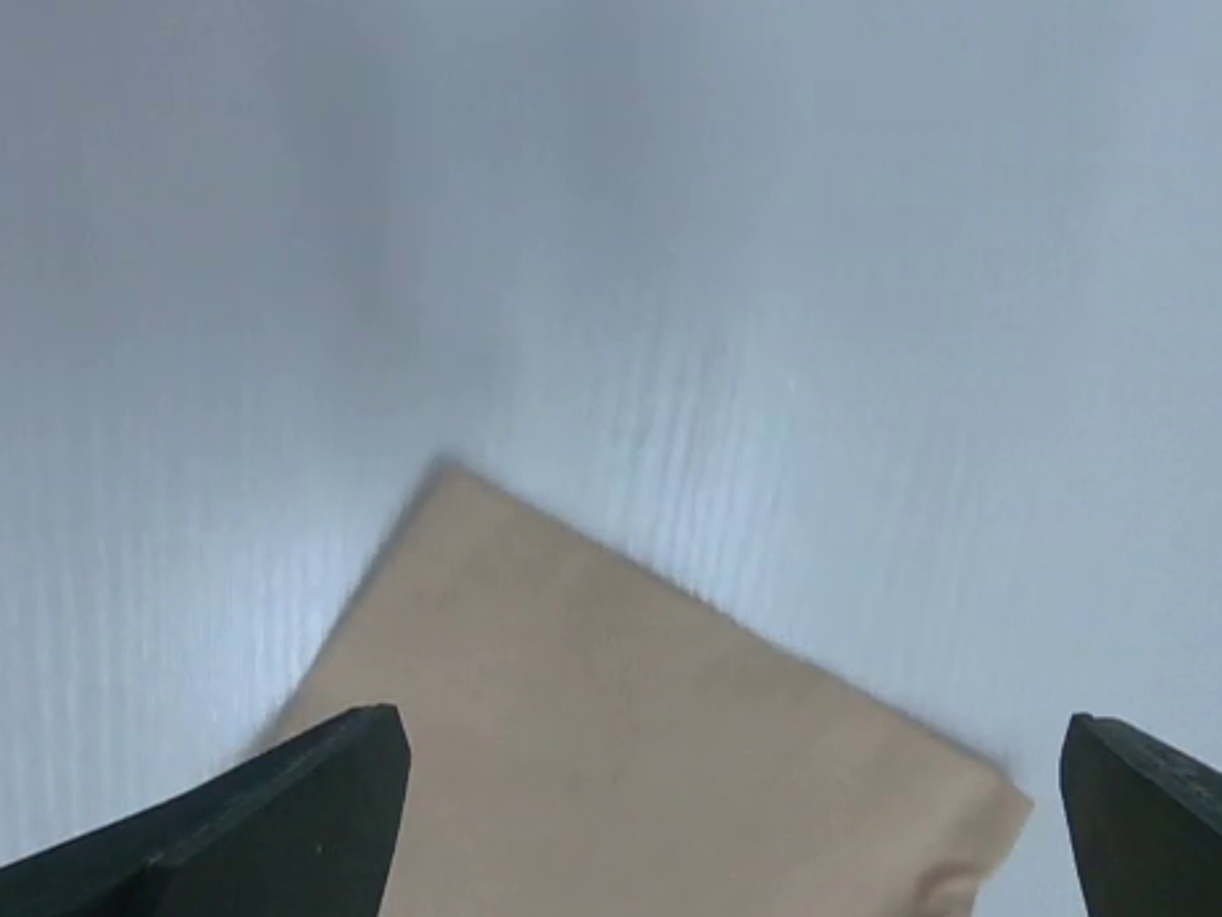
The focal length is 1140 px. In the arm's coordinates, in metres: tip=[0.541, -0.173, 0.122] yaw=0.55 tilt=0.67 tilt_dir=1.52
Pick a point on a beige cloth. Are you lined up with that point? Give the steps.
Beige cloth: at (699, 849)
Where the gripper would land if lowered vertically: (542, 541)
Offset right in the image: about 0.035 m
Offset up in the image: about -0.082 m
Image right, in the arm's axes = (cos(yaw), sin(yaw)) = (cos(0.55), sin(0.55)) = (0.853, 0.523)
Image up, in the arm's axes = (-sin(yaw), cos(yaw)) = (-0.523, 0.853)
Move = offset right * image right + offset up * image up = 0.035 * (0.853, 0.523) + (-0.082) * (-0.523, 0.853) = (0.073, -0.052) m
New position = tip + move = (0.541, -0.173) + (0.073, -0.052) = (0.614, -0.225) m
Length of the move = sqrt(0.073^2 + (-0.052)^2) = 0.090 m
Lined up (within 0.02 m)? 0.090 >= 0.02, so no
